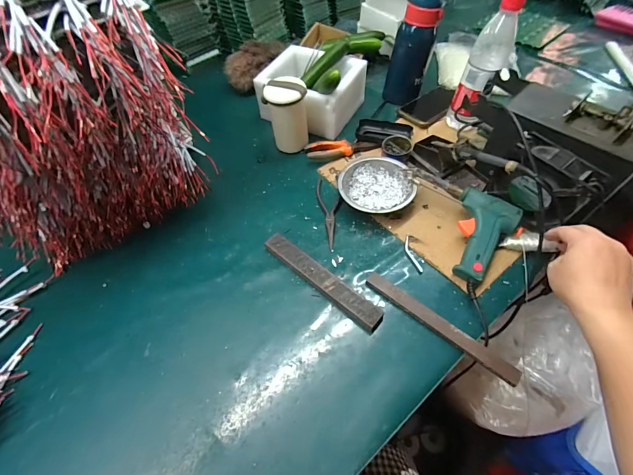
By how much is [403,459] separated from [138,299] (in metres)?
0.448

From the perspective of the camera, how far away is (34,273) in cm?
47.7

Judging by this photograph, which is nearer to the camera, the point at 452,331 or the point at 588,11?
the point at 452,331

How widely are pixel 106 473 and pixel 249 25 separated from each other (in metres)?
0.886

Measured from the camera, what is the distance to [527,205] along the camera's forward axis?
1.529 ft

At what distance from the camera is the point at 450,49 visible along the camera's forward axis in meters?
0.797

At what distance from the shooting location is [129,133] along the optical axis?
1.531ft

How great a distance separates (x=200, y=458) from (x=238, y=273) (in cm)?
23.3

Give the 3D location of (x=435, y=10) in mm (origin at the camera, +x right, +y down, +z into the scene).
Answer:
(220, -420, 570)

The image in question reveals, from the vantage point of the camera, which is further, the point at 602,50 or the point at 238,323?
the point at 602,50

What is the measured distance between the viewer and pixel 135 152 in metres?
0.480

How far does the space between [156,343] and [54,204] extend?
9.98 inches

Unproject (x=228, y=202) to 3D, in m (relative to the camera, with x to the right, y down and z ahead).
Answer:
(-0.161, -0.065, 0.566)

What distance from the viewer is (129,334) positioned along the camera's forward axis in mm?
425

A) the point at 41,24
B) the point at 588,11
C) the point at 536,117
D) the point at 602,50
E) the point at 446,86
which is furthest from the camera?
the point at 588,11

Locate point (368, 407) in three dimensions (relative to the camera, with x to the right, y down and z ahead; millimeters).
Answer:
(61, 200, 362)

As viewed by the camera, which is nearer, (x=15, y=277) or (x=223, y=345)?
(x=223, y=345)

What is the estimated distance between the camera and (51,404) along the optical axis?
0.375m

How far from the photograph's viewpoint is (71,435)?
355 mm

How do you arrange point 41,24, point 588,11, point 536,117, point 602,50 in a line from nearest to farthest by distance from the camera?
point 41,24
point 536,117
point 602,50
point 588,11

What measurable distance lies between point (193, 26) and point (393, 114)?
536 mm

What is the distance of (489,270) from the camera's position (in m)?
0.451

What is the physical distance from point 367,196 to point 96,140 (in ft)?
1.391
